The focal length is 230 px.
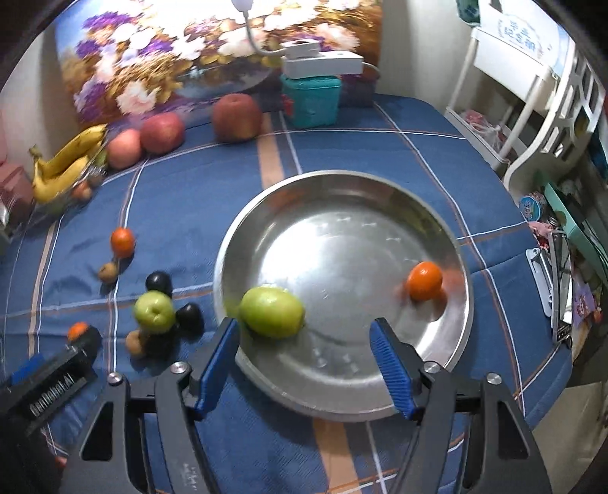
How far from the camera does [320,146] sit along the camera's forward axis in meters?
0.299

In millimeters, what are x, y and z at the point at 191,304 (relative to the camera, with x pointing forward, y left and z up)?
(184, 97, -37)

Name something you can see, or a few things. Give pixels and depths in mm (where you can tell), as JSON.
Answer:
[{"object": "green fruit", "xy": [272, 312], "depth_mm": 166}, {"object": "small orange", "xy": [424, 281], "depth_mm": 184}, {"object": "white shelf", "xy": [532, 95]}, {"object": "teal box", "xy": [312, 99], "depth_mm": 276}, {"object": "steel bowl", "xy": [380, 190], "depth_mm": 235}]

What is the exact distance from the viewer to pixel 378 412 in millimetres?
134

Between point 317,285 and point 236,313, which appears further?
point 317,285

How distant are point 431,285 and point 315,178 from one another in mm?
155

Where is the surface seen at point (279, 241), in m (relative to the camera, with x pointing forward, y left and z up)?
(0.230, 0.023, 0.019)

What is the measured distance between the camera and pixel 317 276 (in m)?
0.217

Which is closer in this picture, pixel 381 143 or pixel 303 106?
pixel 303 106

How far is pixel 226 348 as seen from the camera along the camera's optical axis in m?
0.091

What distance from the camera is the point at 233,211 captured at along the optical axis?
24.3 cm

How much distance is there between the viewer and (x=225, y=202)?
24.8cm

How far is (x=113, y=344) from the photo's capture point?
174 millimetres

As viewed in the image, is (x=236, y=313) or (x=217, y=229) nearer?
(x=236, y=313)

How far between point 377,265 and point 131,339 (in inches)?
9.76

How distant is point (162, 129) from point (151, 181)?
0.084 meters

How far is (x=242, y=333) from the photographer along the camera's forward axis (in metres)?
0.171

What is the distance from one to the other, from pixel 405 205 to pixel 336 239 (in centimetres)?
8.6
